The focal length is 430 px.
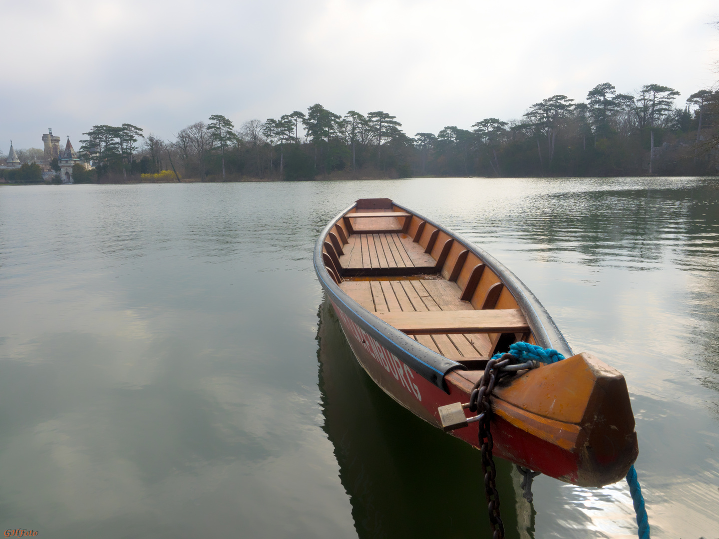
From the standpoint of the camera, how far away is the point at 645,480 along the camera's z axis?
9.16ft

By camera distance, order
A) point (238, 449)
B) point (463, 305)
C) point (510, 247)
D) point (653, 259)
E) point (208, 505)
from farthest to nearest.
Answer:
point (510, 247), point (653, 259), point (463, 305), point (238, 449), point (208, 505)

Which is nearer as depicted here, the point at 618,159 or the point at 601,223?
the point at 601,223

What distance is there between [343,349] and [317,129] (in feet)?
218

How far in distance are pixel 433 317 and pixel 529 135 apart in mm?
78356

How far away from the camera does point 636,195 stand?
26.1m

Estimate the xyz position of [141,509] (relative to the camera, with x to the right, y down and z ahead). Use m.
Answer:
(-1.37, 1.51, 2.70)

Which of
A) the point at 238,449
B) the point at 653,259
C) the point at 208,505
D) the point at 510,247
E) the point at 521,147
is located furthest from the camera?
the point at 521,147

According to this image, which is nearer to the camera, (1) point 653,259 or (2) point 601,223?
(1) point 653,259

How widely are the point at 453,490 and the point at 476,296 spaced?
84.3 inches

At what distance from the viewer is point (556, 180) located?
178 ft

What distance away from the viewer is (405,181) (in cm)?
6194

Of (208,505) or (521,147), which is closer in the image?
(208,505)

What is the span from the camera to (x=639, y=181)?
44125 mm

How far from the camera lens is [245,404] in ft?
12.9

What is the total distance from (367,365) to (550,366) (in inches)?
82.1

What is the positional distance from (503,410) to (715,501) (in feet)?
6.62

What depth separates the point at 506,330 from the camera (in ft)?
9.68

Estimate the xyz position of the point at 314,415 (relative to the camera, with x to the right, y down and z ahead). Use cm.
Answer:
(-39, 127, 373)

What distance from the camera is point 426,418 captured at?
239cm

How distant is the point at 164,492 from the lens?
9.27 ft

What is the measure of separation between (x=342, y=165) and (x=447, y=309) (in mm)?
67097

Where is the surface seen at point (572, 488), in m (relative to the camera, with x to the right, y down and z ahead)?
(1.38, 1.42, 2.78)
